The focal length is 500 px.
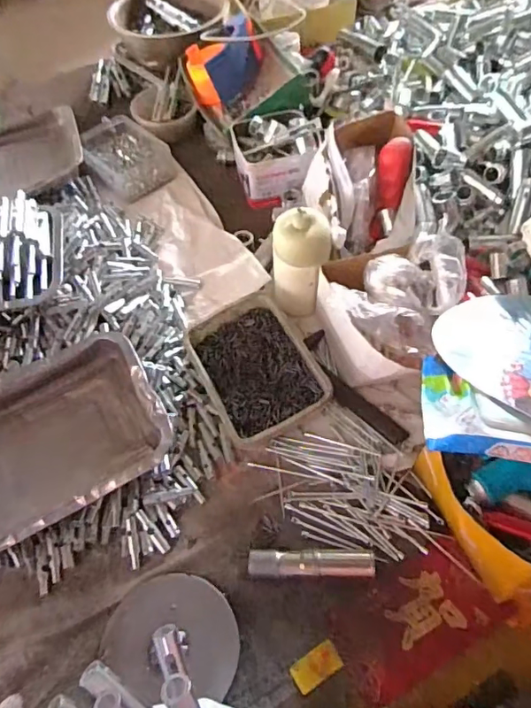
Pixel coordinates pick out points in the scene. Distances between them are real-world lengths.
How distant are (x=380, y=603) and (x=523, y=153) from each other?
0.56 m

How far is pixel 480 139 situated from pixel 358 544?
1.820 ft

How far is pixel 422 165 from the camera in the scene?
0.69 meters

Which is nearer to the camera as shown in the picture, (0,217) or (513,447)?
(513,447)

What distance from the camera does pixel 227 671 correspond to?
44.7cm

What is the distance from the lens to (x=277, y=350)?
0.61 meters

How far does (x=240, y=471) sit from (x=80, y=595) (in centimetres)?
20.1

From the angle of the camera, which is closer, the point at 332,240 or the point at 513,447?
the point at 513,447

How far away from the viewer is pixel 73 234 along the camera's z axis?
72.1cm

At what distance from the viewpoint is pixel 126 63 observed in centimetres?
102.0

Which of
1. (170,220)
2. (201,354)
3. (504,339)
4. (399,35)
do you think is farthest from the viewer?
(399,35)

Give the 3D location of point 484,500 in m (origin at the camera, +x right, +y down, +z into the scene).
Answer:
(0.190, 0.127, 0.433)

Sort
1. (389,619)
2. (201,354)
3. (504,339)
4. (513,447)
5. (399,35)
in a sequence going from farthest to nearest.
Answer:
(399,35), (201,354), (504,339), (389,619), (513,447)

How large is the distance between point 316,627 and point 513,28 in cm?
93.0

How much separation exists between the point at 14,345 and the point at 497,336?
0.58m

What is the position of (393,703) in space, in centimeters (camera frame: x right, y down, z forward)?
(11.2, 30.5, 43.2)

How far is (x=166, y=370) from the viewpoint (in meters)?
0.60

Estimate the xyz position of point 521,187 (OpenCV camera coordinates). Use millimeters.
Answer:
(319, -207, 626)

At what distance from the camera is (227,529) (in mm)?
527

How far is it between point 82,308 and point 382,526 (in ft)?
1.45

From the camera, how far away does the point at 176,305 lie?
0.67m

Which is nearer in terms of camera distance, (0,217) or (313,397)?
(313,397)

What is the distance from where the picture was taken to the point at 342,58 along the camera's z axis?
0.86 metres
